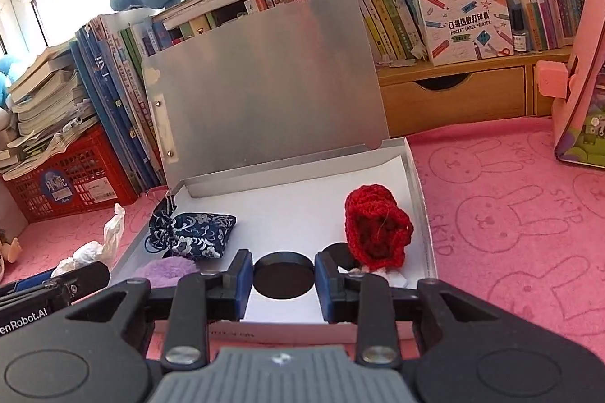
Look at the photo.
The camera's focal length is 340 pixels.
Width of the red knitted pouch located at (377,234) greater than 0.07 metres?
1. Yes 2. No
2.
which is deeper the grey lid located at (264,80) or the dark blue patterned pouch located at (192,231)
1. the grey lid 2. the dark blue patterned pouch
1.
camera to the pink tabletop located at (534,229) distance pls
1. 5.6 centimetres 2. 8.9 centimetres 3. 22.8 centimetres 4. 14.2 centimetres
3.
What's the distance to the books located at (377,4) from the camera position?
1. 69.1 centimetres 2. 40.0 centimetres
2.
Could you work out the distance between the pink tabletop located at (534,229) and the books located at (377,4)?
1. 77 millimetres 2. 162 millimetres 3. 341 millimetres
3.
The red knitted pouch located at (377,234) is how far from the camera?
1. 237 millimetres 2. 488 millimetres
1.
